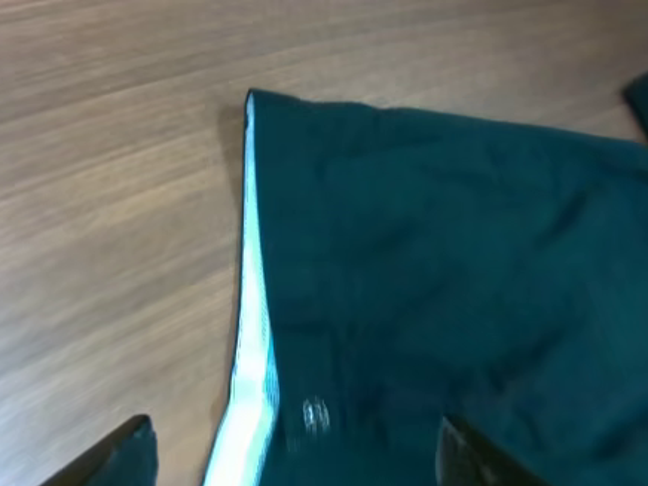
Input: Is the tool tip left of the dark cloth at (519, 269)? Yes or no?
Output: yes
Input: After going 22 inches forward, am I still short of the dark cloth at (519, 269)? Yes or no?
Output: no
